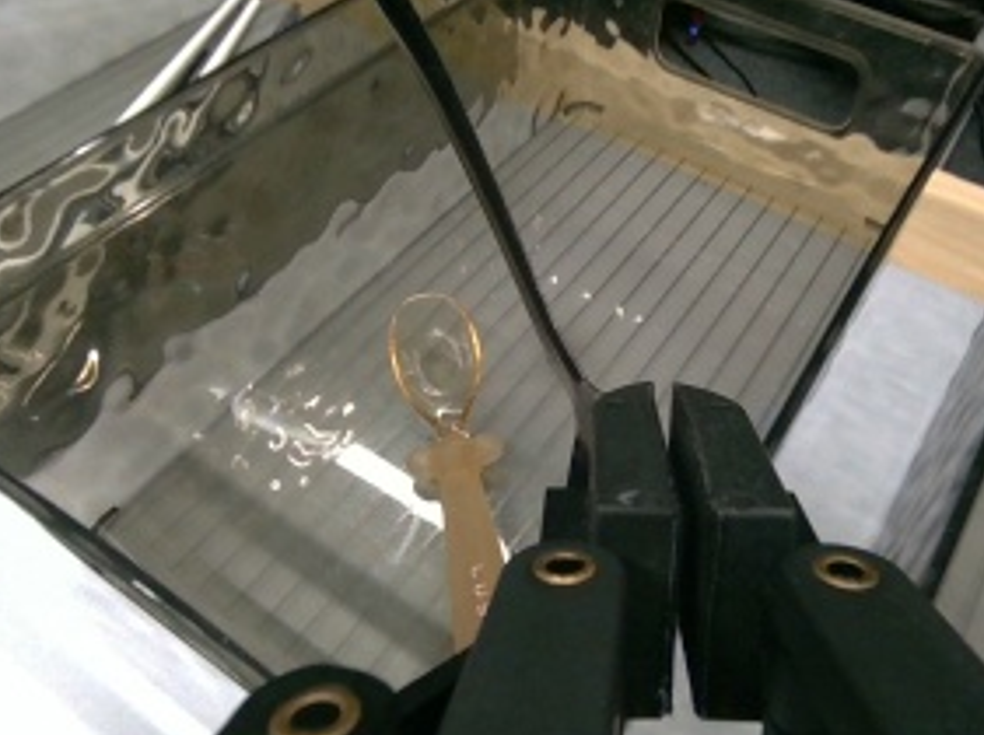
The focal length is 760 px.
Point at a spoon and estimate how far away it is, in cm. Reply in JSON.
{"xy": [432, 330], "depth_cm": 25.6}
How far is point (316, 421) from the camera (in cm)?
23.3
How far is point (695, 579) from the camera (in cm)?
8.0
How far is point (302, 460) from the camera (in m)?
0.23
